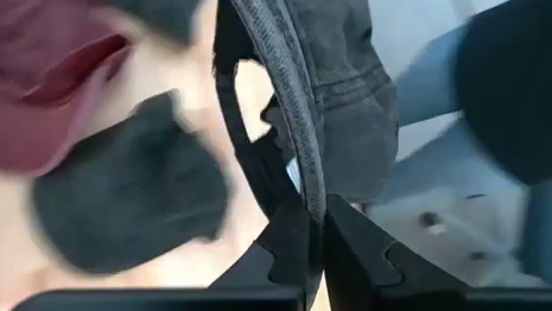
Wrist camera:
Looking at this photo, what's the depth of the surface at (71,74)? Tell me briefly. Around 43.7 cm.
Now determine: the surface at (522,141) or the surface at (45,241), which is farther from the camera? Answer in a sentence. It would be the surface at (522,141).
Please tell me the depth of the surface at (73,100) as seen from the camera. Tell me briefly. Roughly 43.0 cm from the viewpoint.
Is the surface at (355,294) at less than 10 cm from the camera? yes
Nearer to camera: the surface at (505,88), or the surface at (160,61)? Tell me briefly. the surface at (160,61)
